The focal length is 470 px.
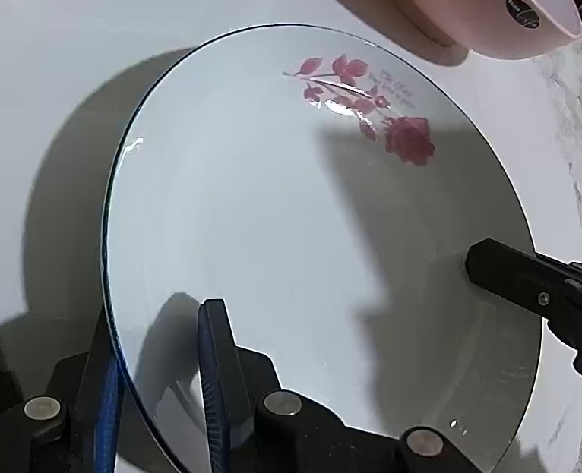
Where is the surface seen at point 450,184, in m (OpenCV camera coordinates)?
(0.070, -0.021, 0.193)

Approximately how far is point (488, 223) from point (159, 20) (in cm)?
15.9

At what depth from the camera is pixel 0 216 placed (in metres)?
0.117

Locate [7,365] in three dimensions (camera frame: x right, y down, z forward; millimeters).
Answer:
(-62, 31, 89)

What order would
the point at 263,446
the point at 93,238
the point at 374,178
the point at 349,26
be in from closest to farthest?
the point at 263,446, the point at 93,238, the point at 374,178, the point at 349,26

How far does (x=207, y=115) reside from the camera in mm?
140

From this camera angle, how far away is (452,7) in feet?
0.653

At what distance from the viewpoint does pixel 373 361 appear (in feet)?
0.553

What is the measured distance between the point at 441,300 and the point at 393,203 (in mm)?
45

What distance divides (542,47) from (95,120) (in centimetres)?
22.2

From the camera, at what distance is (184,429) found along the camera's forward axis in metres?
0.102

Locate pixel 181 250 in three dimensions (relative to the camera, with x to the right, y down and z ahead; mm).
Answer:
(-32, 4, 134)

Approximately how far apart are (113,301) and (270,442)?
0.047 m

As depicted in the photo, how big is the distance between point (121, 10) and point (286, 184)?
93mm

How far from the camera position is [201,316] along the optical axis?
0.115m

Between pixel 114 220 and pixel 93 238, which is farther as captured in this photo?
pixel 93 238

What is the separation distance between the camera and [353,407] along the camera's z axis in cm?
15.8

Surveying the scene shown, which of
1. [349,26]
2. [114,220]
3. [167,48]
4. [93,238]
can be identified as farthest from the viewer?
[349,26]

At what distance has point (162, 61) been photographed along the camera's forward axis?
0.161 m

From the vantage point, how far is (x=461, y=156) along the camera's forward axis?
190 millimetres

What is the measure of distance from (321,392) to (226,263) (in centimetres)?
5.5

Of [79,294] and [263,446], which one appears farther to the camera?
[79,294]

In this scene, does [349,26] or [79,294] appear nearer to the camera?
[79,294]
